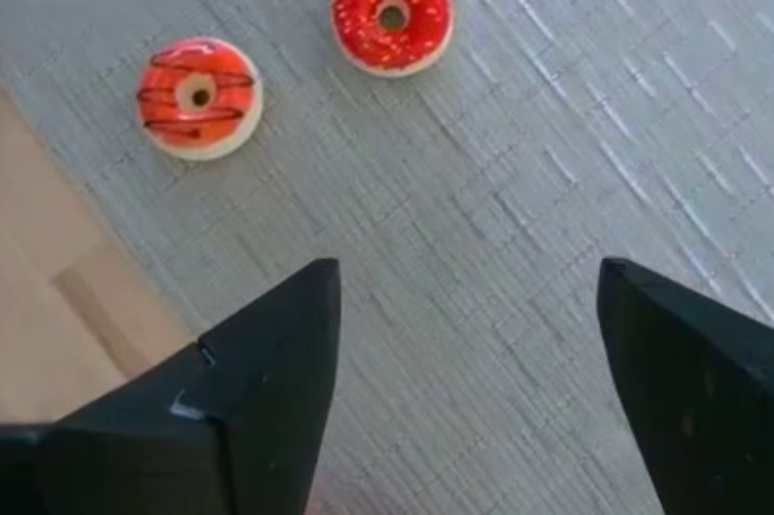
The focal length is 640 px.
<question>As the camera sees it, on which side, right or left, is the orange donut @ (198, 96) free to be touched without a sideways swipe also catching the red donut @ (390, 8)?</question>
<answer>Left.</answer>
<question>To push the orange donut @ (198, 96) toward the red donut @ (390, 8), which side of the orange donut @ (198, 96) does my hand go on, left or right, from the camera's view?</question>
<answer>Left.</answer>
